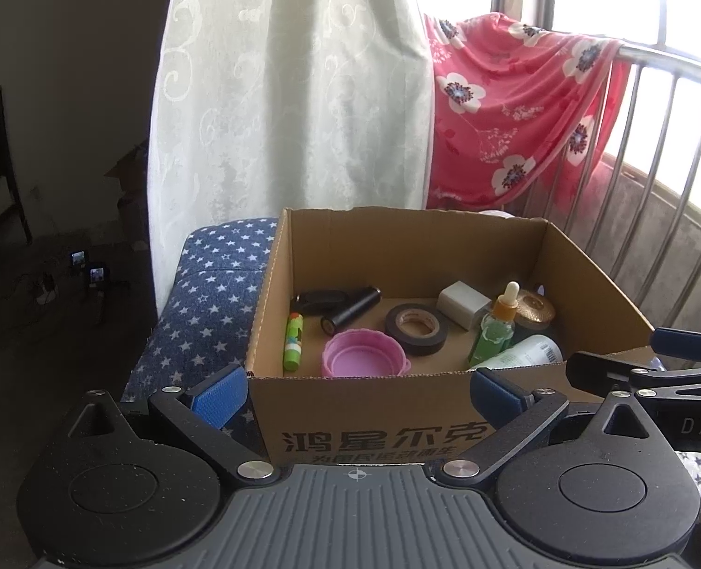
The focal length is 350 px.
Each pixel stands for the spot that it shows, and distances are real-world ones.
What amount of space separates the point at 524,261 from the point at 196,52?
0.454m

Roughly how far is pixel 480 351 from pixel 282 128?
0.736 metres

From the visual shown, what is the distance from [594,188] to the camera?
1.014 meters

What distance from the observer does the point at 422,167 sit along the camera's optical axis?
1133 mm

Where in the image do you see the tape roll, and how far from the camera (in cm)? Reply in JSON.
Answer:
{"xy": [415, 327], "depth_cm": 36.4}

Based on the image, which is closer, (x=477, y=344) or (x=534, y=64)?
(x=477, y=344)

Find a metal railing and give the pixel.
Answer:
[667, 121]

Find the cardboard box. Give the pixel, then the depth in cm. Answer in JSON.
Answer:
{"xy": [404, 242], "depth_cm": 34.0}

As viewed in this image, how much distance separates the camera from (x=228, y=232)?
0.469 metres

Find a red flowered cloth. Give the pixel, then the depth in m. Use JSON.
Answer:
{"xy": [511, 107], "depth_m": 1.095}

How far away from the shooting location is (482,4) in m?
1.181

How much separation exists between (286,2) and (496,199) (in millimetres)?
1049

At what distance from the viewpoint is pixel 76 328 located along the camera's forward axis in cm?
87.0

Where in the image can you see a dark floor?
[56, 344]

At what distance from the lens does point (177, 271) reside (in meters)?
0.410

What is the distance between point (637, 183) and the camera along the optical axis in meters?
0.819

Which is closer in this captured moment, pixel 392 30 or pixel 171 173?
pixel 171 173

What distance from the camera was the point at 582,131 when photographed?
994mm

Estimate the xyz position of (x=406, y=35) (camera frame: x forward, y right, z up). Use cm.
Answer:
(85.5, 16.3, 75.6)

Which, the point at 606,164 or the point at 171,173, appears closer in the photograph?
the point at 171,173

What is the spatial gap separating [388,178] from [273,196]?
0.401 m

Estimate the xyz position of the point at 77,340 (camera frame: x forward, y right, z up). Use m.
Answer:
(0.834, -0.853, -0.170)

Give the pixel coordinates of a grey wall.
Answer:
(80,75)
